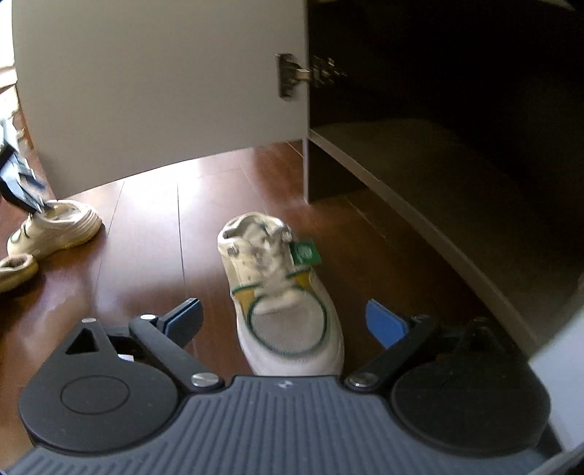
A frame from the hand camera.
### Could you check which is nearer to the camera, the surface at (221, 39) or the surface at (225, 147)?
surface at (221, 39)

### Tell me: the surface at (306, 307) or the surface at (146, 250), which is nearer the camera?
surface at (306, 307)

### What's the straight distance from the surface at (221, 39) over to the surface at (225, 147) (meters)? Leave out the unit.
0.156

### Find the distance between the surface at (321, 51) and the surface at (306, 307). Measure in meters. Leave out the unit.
0.306

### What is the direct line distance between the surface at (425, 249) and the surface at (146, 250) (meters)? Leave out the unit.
0.444

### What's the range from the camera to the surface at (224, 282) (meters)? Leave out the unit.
0.353

